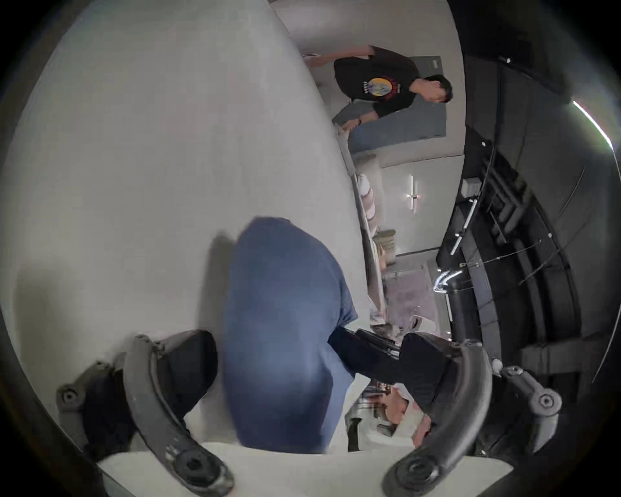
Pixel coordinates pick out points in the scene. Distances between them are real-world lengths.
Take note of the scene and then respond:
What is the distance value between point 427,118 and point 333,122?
7.635ft

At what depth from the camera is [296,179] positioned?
0.250 metres

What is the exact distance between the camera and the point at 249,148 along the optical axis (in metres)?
0.149

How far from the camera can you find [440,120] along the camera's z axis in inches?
79.65

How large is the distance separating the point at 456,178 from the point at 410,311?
491.6 centimetres

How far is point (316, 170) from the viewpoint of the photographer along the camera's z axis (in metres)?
0.368

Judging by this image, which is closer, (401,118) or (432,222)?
(401,118)

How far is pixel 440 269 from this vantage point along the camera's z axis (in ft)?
18.602

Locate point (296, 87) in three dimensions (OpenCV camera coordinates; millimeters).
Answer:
(-38, -415, 353)

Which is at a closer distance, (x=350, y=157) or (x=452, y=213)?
(x=350, y=157)

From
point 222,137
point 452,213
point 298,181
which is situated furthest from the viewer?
point 452,213

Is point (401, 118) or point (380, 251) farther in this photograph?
point (380, 251)

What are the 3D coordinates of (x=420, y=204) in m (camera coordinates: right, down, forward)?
(2.542, -1.010, 3.689)

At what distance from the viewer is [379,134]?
8.110 ft

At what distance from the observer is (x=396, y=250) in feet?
17.565

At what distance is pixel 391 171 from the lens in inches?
120.46

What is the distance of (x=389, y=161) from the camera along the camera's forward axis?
2.889 metres

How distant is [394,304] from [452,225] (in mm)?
3696

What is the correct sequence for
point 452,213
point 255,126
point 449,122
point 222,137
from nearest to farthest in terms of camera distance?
point 222,137
point 255,126
point 449,122
point 452,213

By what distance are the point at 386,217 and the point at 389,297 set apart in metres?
3.886

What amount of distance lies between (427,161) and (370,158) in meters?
1.170

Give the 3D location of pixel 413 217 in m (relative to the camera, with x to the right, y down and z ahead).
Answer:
(2.543, -0.771, 4.069)

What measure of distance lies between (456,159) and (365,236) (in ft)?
8.943
